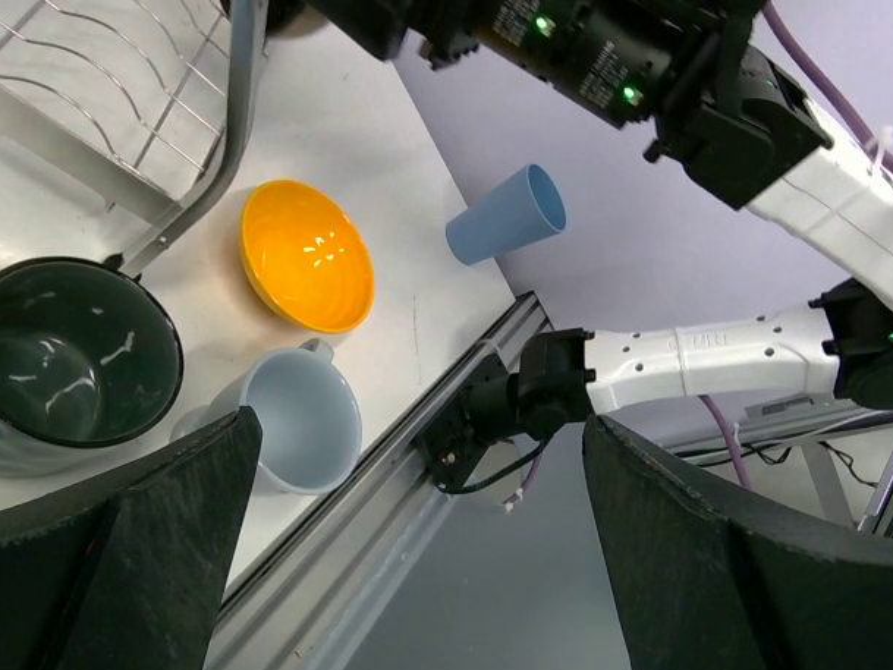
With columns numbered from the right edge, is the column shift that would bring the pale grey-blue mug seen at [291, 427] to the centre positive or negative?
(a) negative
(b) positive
a
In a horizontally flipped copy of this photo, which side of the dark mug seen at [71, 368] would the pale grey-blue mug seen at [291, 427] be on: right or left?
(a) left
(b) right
a
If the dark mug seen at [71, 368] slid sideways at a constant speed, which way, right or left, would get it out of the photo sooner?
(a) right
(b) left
b
